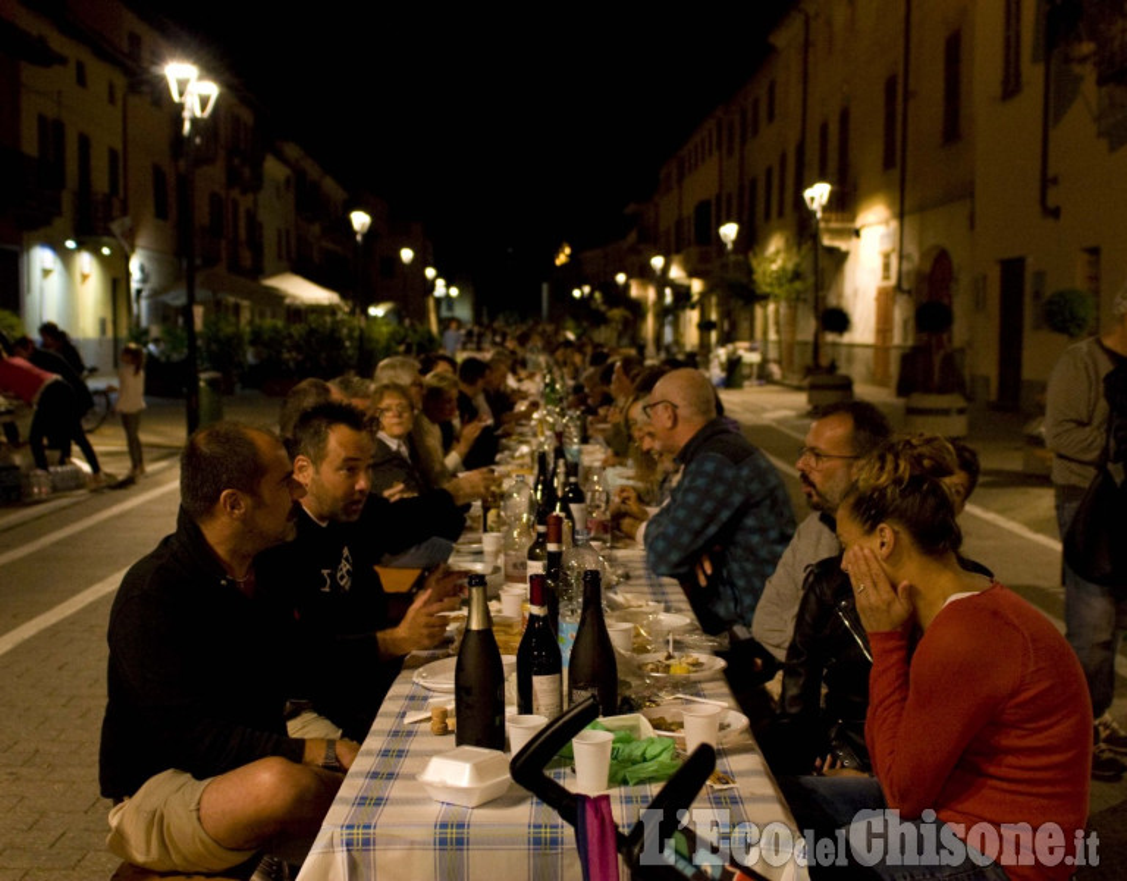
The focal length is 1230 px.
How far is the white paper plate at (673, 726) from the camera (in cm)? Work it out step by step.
Edge pixels: (643, 715), (748, 721)
Physical size ≈ 26.7 cm
Size in pixels = √((748 − 643)² + (721 − 715)²) = 105 px
Distance = focal length × physical size / size in pixels = 1230 × 26.7 / 105 = 312.8 cm
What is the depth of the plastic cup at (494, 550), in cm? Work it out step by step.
Edge pixels: (490, 531), (490, 569)
Physical size ≈ 16.0 cm
Size in pixels = 569 − 531 = 38 px
Distance = focal length × physical size / size in pixels = 1230 × 16.0 / 38 = 517.9 cm
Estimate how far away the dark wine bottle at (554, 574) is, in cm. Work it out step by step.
Edge pixels: (558, 514), (555, 634)
Physical size ≈ 39.9 cm
Size in pixels = √((558 − 555)² + (634 − 514)²) = 120 px
Distance = focal length × physical size / size in pixels = 1230 × 39.9 / 120 = 409.0 cm
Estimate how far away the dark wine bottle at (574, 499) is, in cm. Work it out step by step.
Edge pixels: (570, 462), (579, 535)
Physical size ≈ 39.0 cm
Size in pixels = √((579 − 570)² + (535 − 462)²) = 74 px
Distance = focal length × physical size / size in pixels = 1230 × 39.0 / 74 = 648.2 cm
